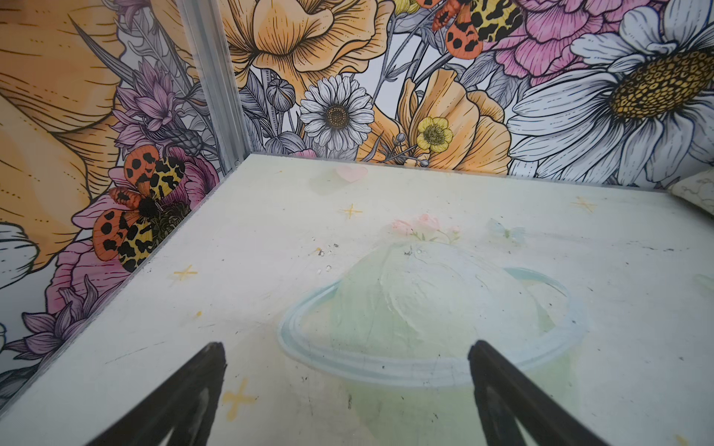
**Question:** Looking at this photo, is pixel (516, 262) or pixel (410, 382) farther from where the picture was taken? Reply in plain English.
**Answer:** Pixel (516, 262), by depth.

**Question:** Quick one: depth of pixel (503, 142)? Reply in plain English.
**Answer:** I'd estimate 41.2 centimetres.

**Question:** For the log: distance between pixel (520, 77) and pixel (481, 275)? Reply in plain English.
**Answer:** Roughly 28.3 centimetres.

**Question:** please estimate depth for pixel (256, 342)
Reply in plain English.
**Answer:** Roughly 20.6 centimetres from the viewpoint.

